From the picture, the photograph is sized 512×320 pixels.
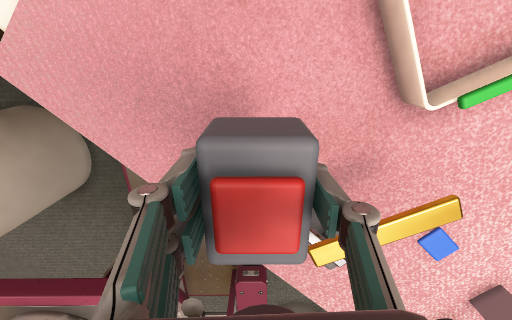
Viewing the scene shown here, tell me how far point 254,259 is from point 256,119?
8.2cm

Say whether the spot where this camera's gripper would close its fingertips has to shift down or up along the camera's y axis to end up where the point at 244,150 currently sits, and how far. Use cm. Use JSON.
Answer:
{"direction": "up", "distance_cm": 2.2}

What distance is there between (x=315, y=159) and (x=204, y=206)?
0.061 m

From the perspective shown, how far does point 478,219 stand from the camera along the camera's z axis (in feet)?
0.961

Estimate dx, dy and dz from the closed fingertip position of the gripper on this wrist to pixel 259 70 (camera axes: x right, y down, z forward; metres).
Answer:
(0.003, -0.107, 0.095)

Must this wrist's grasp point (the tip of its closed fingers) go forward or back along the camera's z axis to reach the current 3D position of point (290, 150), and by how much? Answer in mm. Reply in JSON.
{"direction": "back", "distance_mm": 27}

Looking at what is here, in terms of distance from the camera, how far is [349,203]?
0.100 m

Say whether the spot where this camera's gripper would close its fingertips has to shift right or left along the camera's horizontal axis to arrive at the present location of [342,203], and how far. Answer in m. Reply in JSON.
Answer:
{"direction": "right", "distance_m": 0.039}

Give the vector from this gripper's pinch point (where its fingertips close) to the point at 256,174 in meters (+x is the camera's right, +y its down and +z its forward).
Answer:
(0.000, -0.011, -0.022)

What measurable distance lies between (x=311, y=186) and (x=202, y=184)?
0.054 m

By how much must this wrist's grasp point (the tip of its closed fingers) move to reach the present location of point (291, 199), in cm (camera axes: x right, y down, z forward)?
(1.6, 0.0, -2.6)

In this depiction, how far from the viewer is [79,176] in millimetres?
1050

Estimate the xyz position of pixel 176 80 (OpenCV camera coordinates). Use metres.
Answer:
(-0.080, -0.080, 0.231)

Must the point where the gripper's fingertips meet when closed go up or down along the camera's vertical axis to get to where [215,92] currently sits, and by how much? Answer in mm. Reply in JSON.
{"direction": "up", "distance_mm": 87}

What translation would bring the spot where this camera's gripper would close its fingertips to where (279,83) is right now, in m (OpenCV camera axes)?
(0.023, -0.095, 0.100)

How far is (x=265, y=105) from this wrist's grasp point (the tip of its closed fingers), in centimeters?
13.2

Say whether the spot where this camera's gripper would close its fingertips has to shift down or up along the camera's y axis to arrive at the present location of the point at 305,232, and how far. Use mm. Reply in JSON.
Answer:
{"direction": "down", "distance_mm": 21}

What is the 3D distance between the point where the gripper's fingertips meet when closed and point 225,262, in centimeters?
4.5

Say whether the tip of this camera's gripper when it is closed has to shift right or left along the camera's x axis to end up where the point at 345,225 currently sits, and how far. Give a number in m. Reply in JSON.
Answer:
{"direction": "right", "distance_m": 0.037}

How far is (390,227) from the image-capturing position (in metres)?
0.192
